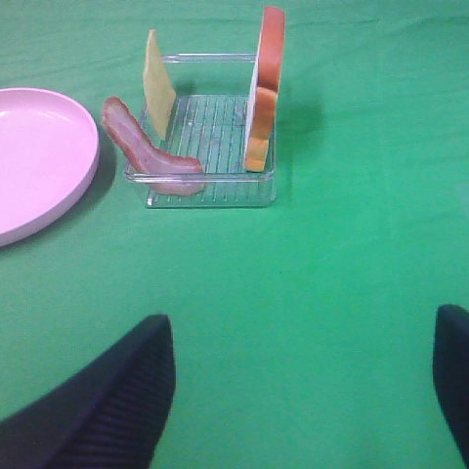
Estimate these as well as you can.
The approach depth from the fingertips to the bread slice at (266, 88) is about 0.333 m.
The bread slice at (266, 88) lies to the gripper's left.
